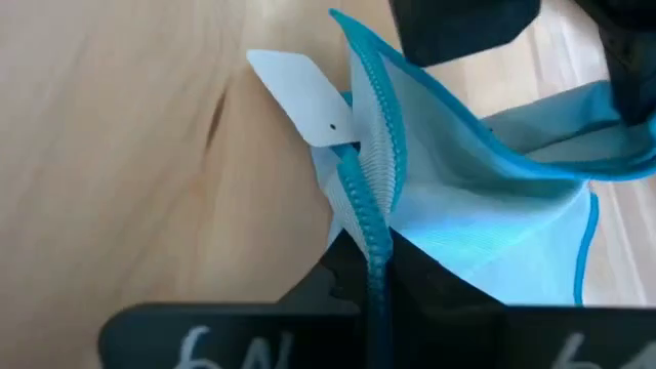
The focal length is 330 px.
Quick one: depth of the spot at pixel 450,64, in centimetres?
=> 21.1 centimetres.
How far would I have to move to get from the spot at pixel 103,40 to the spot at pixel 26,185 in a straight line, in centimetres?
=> ~5.1 centimetres
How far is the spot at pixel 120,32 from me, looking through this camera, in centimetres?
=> 10.9 centimetres or so.
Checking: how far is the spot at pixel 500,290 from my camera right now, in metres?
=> I'd estimate 0.169 metres.
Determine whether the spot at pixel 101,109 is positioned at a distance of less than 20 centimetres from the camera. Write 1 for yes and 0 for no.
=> 1
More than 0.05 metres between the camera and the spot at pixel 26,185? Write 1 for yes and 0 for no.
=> 1
